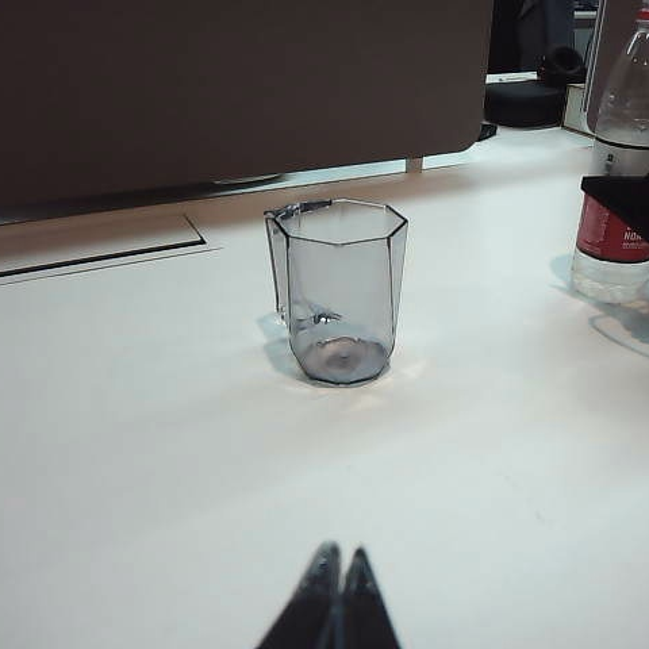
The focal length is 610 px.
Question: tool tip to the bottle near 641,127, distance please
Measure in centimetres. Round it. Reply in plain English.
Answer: The bottle near 641,127 sits 43 centimetres from the gripper's fingertips.

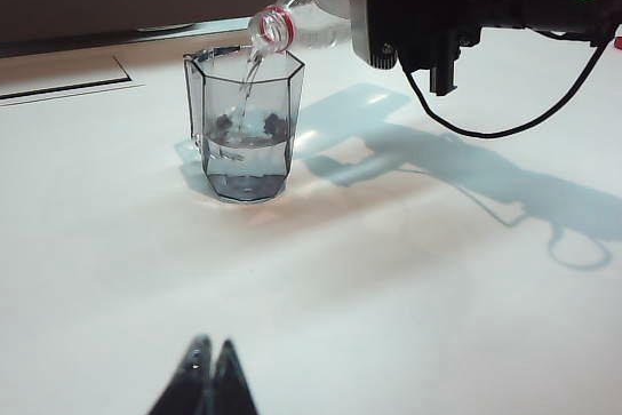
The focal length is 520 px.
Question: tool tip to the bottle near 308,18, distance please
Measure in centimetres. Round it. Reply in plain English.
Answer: The bottle near 308,18 sits 31 centimetres from the gripper's fingertips.

